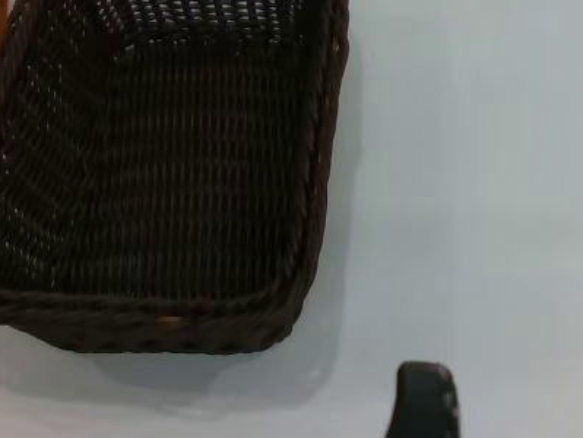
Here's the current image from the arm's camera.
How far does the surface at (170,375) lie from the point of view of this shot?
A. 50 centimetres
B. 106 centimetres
A
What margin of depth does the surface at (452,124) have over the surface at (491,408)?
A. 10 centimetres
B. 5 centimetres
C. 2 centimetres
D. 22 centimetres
A
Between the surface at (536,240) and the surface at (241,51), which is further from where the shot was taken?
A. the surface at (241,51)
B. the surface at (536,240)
A
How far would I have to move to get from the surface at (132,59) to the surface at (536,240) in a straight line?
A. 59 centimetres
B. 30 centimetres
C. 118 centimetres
B
